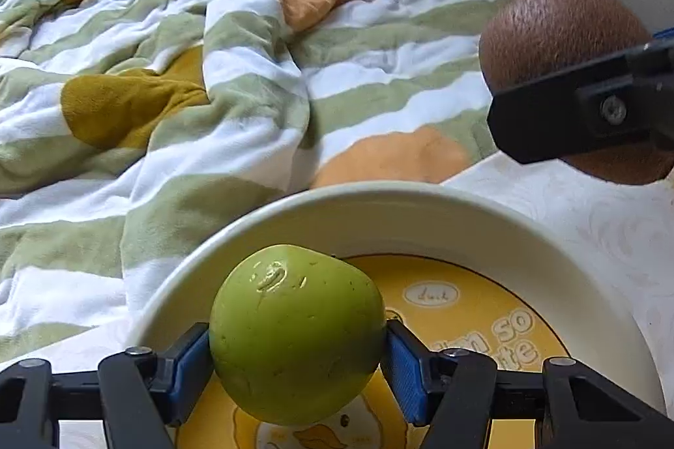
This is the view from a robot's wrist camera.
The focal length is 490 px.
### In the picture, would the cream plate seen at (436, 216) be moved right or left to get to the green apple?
left

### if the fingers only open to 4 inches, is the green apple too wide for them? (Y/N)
N

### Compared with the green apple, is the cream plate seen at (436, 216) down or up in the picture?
up

